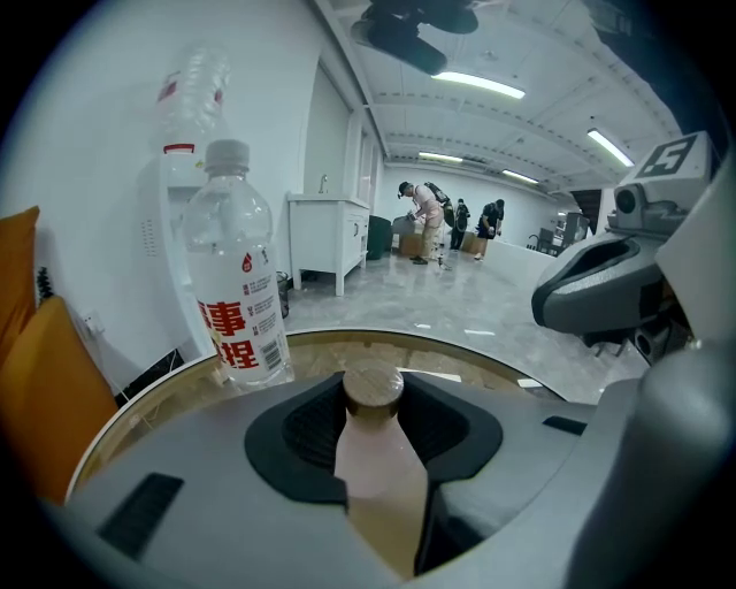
In this image, is the surface at (465, 236) over 40 ft away from the camera? Write 1 for yes and 0 for no.
Answer: 0
In this image, is the surface at (480, 253) over 6.6 ft away from the camera? Write 1 for yes and 0 for no.
Answer: 1
In this image, is the surface at (503, 163) over 20 ft away from the camera? Write 1 for yes and 0 for no.
Answer: 0
In this image, is the surface at (362, 343) over 2 ft away from the camera? Write 1 for yes and 0 for no.
Answer: 0
In this image, is the surface at (219, 208) over 0.1 ft away from the camera? Write 1 for yes and 0 for no.
Answer: 1
In this image, is the surface at (380, 150) over 6.2 ft away from the camera? Write 1 for yes and 0 for no.
Answer: 1
